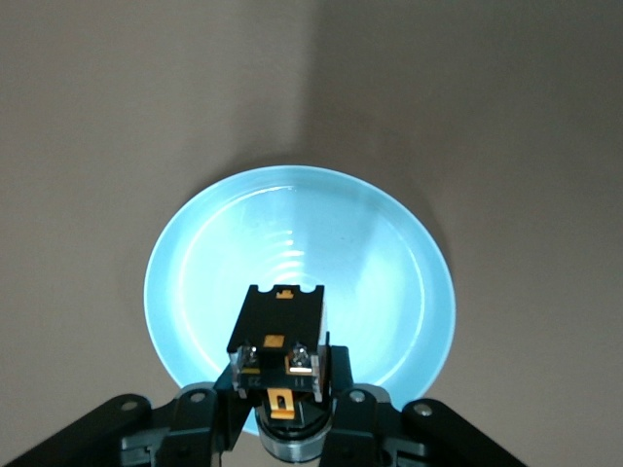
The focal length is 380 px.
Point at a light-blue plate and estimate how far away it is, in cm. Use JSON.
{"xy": [282, 224], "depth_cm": 21.9}
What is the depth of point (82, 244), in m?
0.24
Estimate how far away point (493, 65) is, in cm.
19.0
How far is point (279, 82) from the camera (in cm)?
20.1
